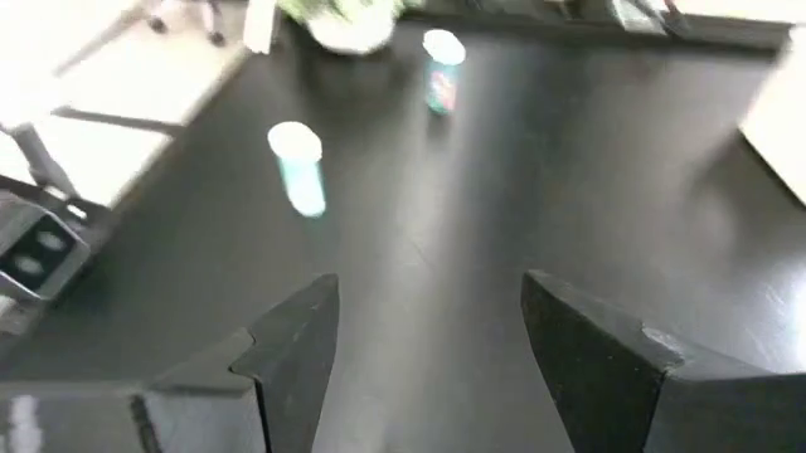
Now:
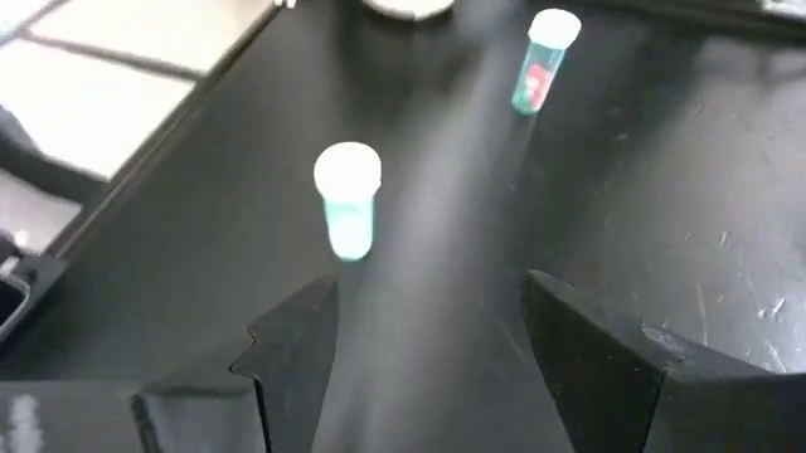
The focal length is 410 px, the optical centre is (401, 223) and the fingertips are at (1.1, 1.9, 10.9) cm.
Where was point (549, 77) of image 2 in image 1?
[451, 83]
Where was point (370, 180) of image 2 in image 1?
[312, 147]
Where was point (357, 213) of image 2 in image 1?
[305, 171]
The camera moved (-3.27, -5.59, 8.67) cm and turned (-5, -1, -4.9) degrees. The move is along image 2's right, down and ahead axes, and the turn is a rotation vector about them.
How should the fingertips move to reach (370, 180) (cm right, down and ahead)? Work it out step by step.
In image 1: (312, 147)
Lens distortion: small
Corrected for the turn = (312, 147) rotated by (5, 1, 4.9) degrees = (326, 102)
Parallax in y = 102 - 180 = -78 px
Pixels from centre = 102 - 223 = -121 px
Depth = (focal length * move down - pixels from centre * move ahead) / parallax = (410 * (-5.59) - (-121) * 8.67) / (-78) = (-2291.9 - (-1049.07)) / (-78) = -1242.83 / (-78) = 15.9 cm
Right of the camera = (x - centre x) * depth / focal length = (370 - 401) * 15.9 / 410 = -1.2 cm
Down from the camera = (y - centre y) * depth / focal length = (180 - 223) * 15.9 / 410 = -1.7 cm
From the fingertips = (right, down, depth) - fingertips = (-1.2, -1.7, 15.9) - (1.1, 1.9, 10.9) = (-2.3, -3.6, 5.0) cm
Between the fingers? no
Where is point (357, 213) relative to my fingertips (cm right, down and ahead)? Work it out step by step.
In image 1: (305, 171)
Lens distortion: small
Corrected for the turn = (305, 171) rotated by (5, 1, 4.9) degrees = (317, 127)
Parallax in y = 127 - 213 = -86 px
Pixels from centre = 127 - 223 = -96 px
Depth = (focal length * move down - pixels from centre * move ahead) / parallax = (410 * (-5.59) - (-96) * 8.67) / (-86) = (-2291.9 - (-832.32)) / (-86) = -1459.58 / (-86) = 17.0 cm
Right of the camera = (x - centre x) * depth / focal length = (357 - 401) * 17.0 / 410 = -1.8 cm
Down from the camera = (y - centre y) * depth / focal length = (213 - 223) * 17.0 / 410 = -0.4 cm
From the fingertips = (right, down, depth) - fingertips = (-1.8, -0.4, 17.0) - (1.1, 1.9, 10.9) = (-2.9, -2.3, 6.1) cm
Between the fingers? no
